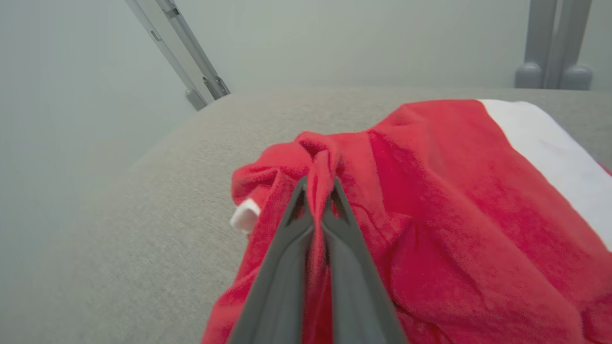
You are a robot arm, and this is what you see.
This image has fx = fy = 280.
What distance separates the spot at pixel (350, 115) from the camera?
About 330 millimeters
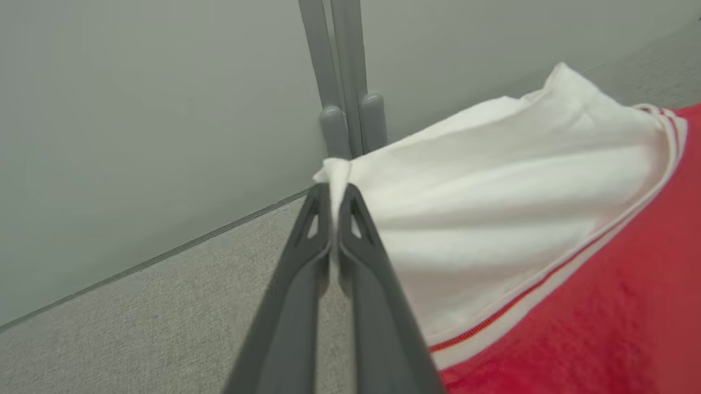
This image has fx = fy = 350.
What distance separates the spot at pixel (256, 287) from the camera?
About 227 millimeters
